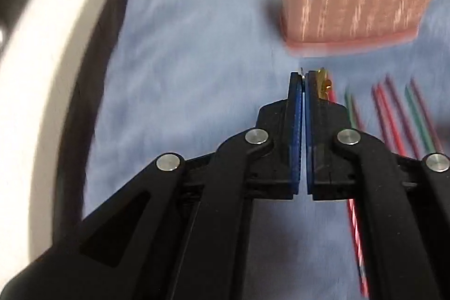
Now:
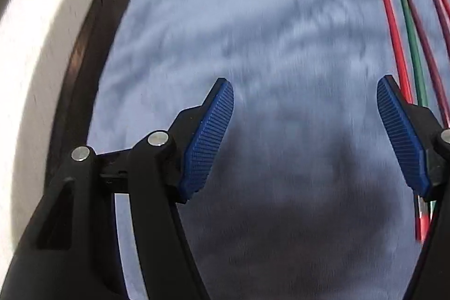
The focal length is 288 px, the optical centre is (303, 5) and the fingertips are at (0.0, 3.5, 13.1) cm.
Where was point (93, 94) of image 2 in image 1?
[82, 182]
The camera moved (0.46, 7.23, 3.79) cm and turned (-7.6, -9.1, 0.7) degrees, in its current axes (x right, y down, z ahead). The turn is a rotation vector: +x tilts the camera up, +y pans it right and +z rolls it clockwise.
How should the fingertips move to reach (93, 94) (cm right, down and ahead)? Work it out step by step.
Same point in image 1: (82, 182)
Lens distortion: too large to triangulate
Depth by eye ≈ 22.9 cm
Right of the camera ≈ -21.7 cm
Down from the camera ≈ 9.2 cm
From the fingertips = (right, down, depth) - fingertips = (-21.7, 9.2, 22.9) - (0.0, 3.5, 13.1) = (-21.7, 5.7, 9.8) cm
Between the fingers? no
